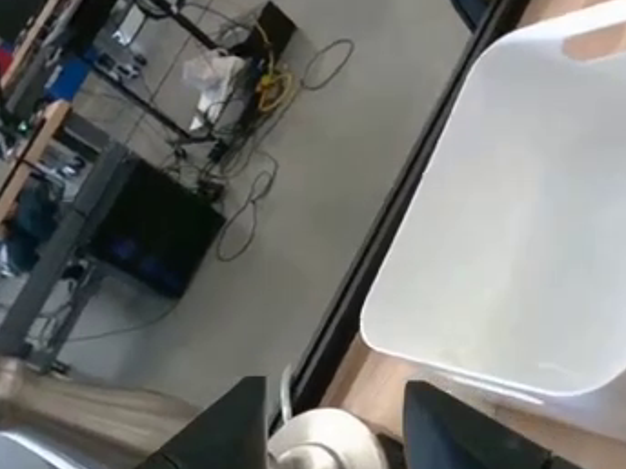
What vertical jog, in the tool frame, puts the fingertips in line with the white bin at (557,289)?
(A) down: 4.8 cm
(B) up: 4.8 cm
(A)
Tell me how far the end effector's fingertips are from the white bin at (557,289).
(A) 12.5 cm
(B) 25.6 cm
(B)
